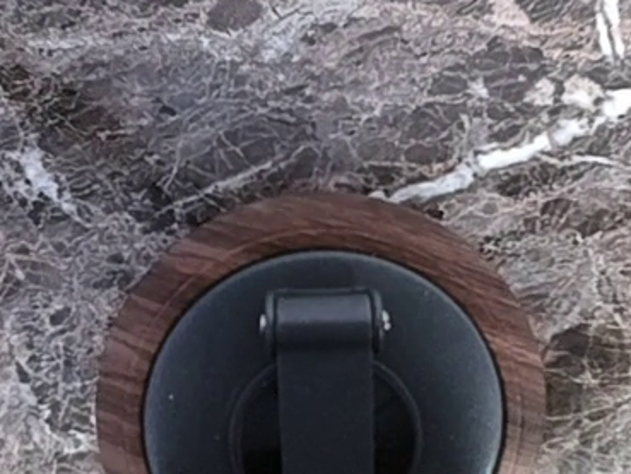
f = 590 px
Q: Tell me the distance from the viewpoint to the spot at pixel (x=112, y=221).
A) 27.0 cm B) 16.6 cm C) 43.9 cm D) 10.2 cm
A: B)
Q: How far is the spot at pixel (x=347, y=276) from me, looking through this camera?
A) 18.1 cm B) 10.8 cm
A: B)
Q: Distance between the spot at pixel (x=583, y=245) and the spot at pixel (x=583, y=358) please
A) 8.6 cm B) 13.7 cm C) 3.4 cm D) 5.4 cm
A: C)
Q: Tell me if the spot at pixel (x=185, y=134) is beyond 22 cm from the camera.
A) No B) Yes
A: A)
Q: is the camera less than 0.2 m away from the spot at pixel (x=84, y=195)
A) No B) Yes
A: B)
